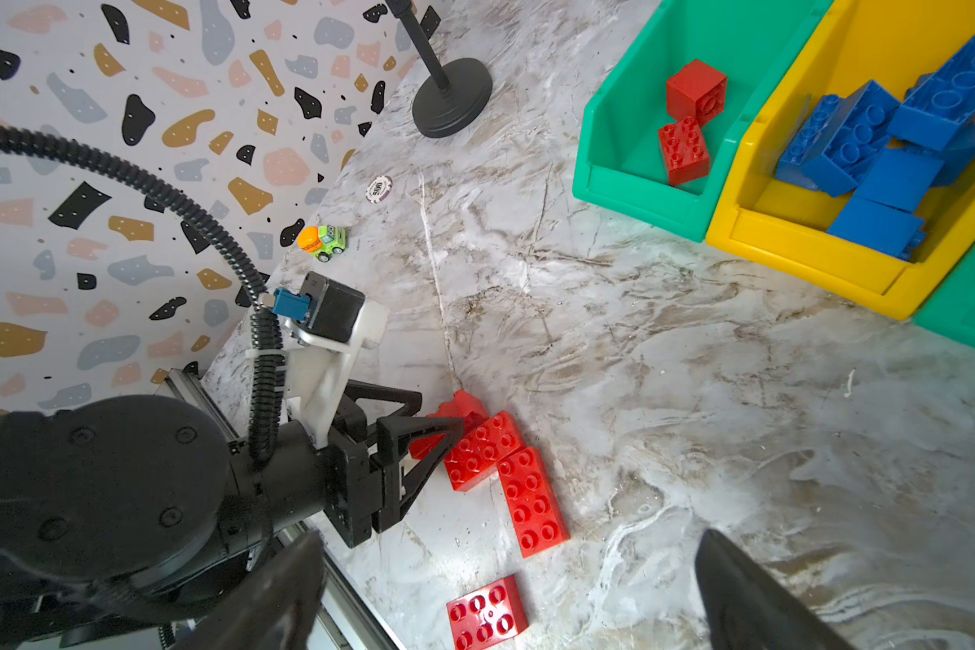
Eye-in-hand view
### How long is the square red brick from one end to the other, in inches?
At its longest, the square red brick measures roughly 2.0 in.

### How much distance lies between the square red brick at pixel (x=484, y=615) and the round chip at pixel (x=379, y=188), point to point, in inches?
The direct distance between the square red brick and the round chip works out to 18.1 in.

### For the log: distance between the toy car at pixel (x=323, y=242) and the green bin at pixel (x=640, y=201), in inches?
The segment joining the toy car and the green bin at pixel (x=640, y=201) has a length of 14.8 in.

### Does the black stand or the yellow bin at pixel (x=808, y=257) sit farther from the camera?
In terms of distance to the camera, between the black stand and the yellow bin at pixel (x=808, y=257) the larger belongs to the black stand.

